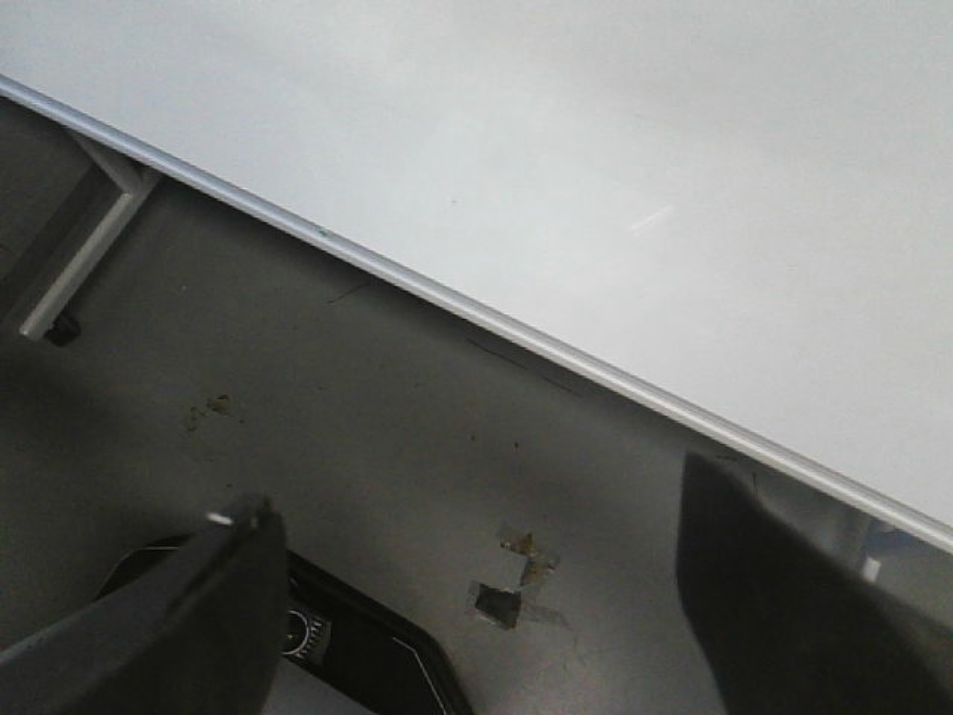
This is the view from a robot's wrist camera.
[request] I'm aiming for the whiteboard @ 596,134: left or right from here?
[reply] Right, judging by the image.
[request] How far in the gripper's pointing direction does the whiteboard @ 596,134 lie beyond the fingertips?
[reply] Around 11.7 in to go.
